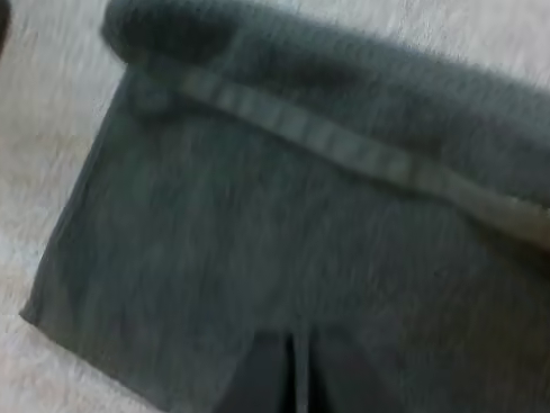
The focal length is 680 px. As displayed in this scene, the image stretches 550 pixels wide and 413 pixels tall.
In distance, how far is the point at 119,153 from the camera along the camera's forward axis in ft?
1.239

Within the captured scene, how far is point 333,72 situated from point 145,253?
13.5cm

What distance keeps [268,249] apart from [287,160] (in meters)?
0.046

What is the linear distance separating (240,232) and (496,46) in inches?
5.96

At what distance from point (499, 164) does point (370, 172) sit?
0.059 metres

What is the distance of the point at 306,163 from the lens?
0.345 metres

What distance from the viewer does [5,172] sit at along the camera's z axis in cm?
40.6

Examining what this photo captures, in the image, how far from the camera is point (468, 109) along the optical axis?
1.064 feet

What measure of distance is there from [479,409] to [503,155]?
0.111 m

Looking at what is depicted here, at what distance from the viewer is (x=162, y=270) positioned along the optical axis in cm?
35.3

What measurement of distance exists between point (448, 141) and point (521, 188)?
40 millimetres

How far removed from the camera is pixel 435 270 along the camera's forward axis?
0.314 meters

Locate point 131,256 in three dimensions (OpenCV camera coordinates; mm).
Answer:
(-76, 26, 361)

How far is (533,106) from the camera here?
313 millimetres

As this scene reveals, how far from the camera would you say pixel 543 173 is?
11.92 inches

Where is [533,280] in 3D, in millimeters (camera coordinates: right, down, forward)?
(112, 32, 300)

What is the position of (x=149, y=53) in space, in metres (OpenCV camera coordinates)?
(-0.069, -0.084, 0.374)

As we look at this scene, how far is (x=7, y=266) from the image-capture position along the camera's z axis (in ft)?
1.306
